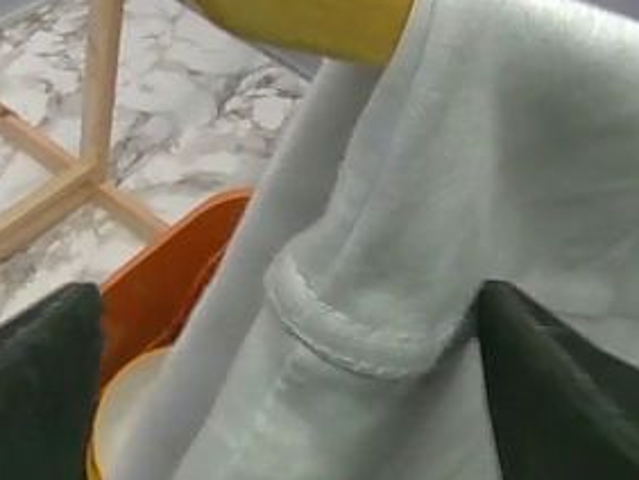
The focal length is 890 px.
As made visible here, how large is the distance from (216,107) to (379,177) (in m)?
0.819

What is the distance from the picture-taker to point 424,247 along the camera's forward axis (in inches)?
4.71

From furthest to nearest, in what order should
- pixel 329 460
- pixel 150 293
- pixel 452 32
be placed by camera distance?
pixel 150 293, pixel 329 460, pixel 452 32

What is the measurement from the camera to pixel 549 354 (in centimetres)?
10.7

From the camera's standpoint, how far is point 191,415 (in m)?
0.143

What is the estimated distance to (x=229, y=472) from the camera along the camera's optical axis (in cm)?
13.4

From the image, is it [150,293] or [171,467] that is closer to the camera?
[171,467]

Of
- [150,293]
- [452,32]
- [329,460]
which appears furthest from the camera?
[150,293]

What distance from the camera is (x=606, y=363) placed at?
0.339ft

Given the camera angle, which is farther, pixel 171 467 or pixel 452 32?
pixel 171 467

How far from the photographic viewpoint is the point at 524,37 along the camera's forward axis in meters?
0.117

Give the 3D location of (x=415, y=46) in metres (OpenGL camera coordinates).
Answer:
(0.012, 0.024, -0.107)

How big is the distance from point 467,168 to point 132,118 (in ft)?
2.593

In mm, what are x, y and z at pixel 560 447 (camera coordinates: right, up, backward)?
(26, -22, -96)

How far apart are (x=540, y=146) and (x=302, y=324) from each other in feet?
0.152

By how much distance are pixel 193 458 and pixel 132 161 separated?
0.724 meters

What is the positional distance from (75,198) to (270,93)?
0.269 m

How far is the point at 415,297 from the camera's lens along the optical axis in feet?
0.407

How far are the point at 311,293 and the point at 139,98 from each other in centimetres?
81.1

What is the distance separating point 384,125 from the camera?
113mm

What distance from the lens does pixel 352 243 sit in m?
0.116

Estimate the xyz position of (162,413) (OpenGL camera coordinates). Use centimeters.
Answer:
(-2.6, -2.8, -14.7)
